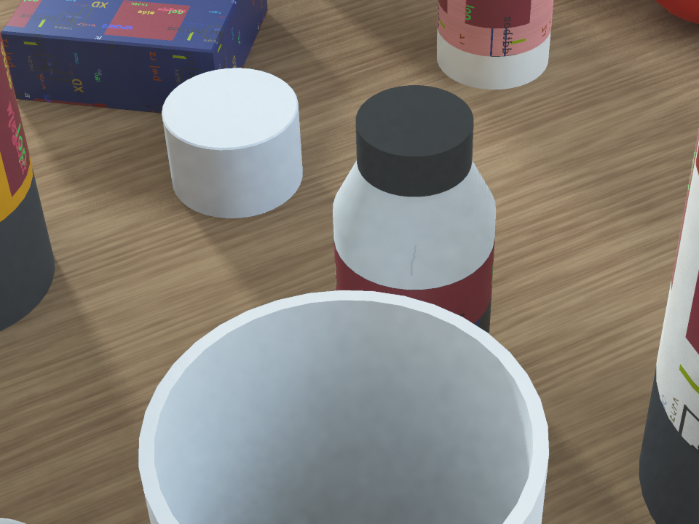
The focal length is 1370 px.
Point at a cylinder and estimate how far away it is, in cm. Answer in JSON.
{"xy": [233, 142], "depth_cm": 45.0}
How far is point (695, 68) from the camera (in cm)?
52.6
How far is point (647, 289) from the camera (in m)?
0.438
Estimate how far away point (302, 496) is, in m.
0.337
